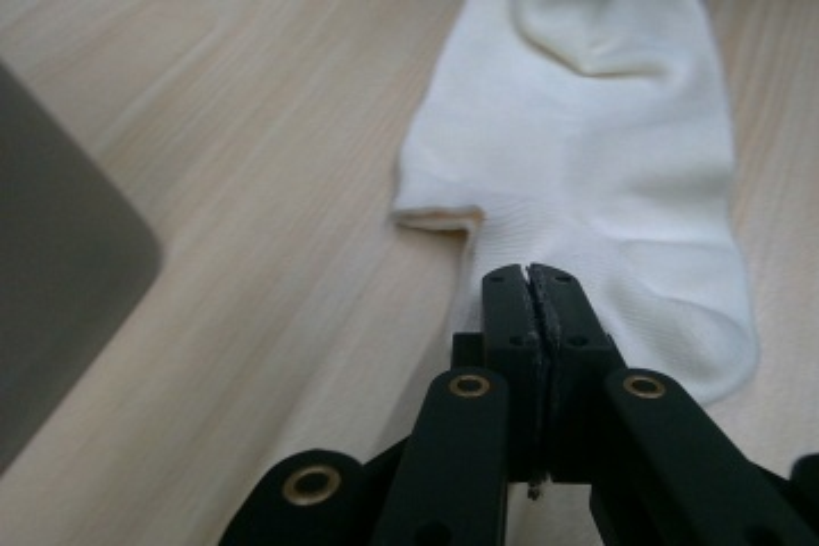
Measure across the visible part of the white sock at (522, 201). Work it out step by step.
Real size ≈ 8.8 cm
Edges: (396, 201), (726, 201)
Size in pixels = 726 − 396 = 330 px
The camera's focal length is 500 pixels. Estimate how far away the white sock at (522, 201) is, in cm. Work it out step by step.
Depth = focal length × real size ÷ size in pixels = 500 × 8.8 ÷ 330 = 13.3 cm
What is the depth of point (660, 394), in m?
0.067
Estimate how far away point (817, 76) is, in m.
0.160
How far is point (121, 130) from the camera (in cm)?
14.3
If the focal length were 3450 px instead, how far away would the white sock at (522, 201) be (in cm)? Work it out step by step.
Depth = focal length × real size ÷ size in pixels = 3450 × 8.8 ÷ 330 = 92.0 cm
